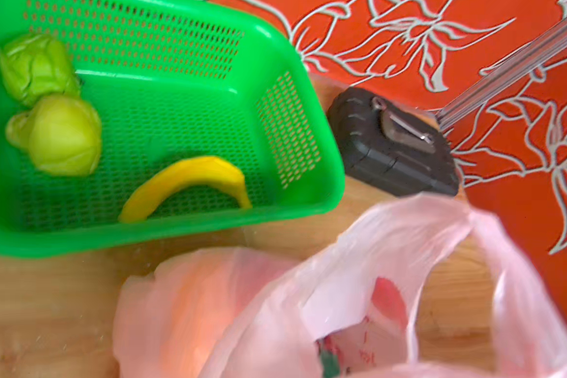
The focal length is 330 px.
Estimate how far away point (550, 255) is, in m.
0.636
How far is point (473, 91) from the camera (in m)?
0.755
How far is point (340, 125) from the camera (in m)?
0.512
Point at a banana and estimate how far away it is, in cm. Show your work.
Pixel: (184, 178)
Edge pixels: (132, 193), (244, 180)
Apparent span = √((244 - 132)² + (193 - 180)²) = 113 px
Actual span ≈ 13.2 cm
Distance = focal length · actual span / apparent span = 330 · 13.2 / 113 = 38.5 cm
